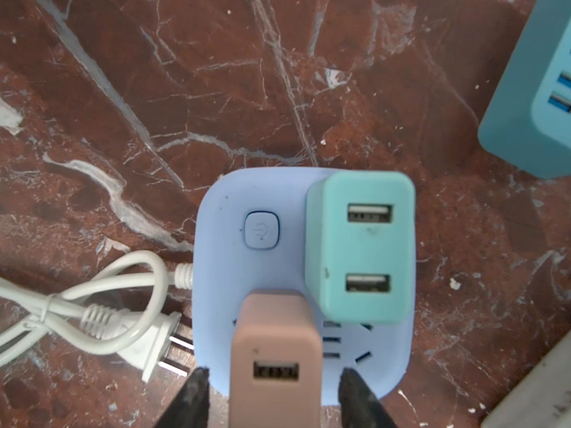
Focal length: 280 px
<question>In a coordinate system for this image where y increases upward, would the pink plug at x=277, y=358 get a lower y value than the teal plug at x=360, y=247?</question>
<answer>yes</answer>
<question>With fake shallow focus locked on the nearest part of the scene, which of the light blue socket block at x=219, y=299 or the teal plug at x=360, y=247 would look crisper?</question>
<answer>the teal plug</answer>
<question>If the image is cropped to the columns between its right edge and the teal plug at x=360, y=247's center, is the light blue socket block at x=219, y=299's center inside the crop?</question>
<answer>no</answer>
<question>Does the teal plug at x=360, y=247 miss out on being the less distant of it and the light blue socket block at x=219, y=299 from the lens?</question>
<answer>no</answer>
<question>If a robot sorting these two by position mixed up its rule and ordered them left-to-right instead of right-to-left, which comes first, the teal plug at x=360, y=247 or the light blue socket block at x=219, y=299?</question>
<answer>the light blue socket block</answer>
